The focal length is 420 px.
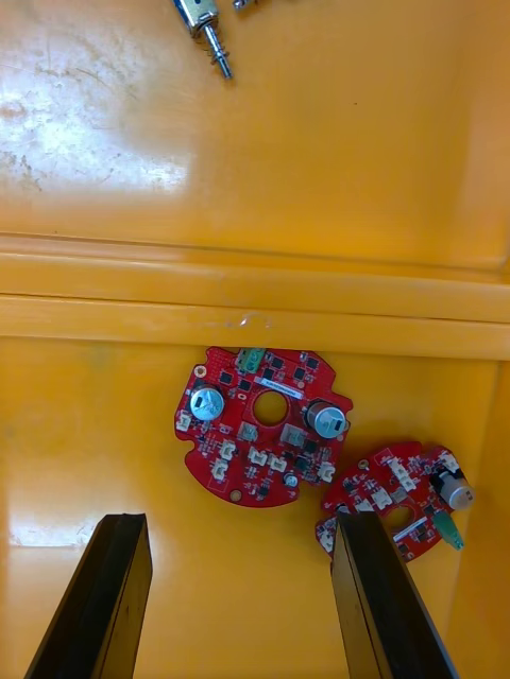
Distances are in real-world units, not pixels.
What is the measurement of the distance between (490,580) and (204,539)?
0.547 ft

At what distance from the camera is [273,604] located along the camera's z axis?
0.843ft

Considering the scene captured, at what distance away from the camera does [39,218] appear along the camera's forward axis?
0.20 m

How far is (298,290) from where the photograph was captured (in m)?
0.15

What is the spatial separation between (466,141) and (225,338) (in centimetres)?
16.7

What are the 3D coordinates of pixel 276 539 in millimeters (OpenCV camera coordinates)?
(19, 126, 248)

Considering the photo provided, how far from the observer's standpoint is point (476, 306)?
16.1 centimetres

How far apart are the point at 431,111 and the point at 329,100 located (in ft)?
0.17

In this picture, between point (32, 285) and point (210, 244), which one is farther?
point (210, 244)

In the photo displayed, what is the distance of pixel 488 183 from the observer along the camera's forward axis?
0.22 m

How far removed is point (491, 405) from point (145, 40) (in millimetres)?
265

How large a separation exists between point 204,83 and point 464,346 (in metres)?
0.17

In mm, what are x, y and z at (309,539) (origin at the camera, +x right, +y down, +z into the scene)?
(39, 127, 250)

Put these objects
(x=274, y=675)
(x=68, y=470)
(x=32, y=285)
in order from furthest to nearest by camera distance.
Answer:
1. (x=274, y=675)
2. (x=68, y=470)
3. (x=32, y=285)

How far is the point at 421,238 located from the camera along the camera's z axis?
21.9cm

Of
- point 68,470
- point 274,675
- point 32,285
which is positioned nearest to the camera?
point 32,285

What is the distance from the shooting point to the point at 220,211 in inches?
8.18

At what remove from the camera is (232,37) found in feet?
0.63

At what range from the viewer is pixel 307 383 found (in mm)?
226

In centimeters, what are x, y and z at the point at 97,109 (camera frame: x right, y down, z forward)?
(-6.9, -10.3, 19.4)

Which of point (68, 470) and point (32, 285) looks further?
point (68, 470)

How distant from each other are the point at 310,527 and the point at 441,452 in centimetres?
8.8

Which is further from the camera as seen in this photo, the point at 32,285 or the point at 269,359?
the point at 269,359
